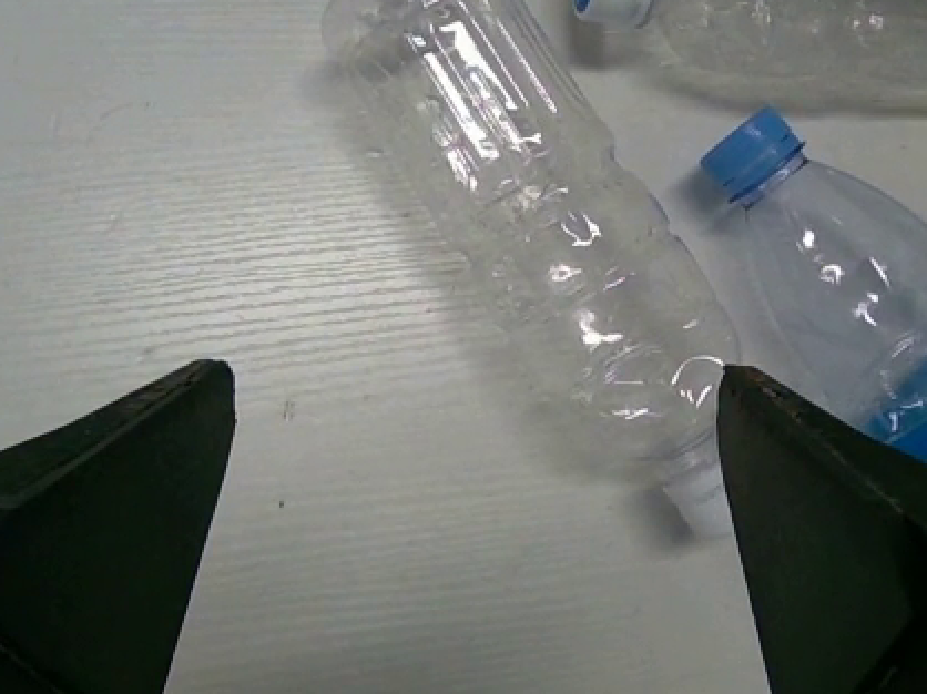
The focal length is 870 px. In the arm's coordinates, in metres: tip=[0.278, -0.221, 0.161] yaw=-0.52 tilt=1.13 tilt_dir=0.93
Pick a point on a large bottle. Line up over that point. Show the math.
Large bottle: at (914, 9)
Going straight down, the gripper lands at: (370, 433)
Error right in the image ≈ 0.197 m
Error up in the image ≈ 0.163 m
Image right, in the arm's axes = (cos(yaw), sin(yaw)) = (cos(-0.52), sin(-0.52)) = (0.868, -0.497)
Image up, in the arm's axes = (-sin(yaw), cos(yaw)) = (0.497, 0.868)
Move = error right × image right + error up × image up = 0.197 × (0.868, -0.497) + 0.163 × (0.497, 0.868) = (0.252, 0.044) m
Goal = tip + move = (0.278, -0.221) + (0.252, 0.044) = (0.530, -0.177) m
Length of the move = √(0.252² + 0.044²) = 0.256 m
Lined up before the move (within 0.02 m)? 0.256 ≥ 0.02, so no
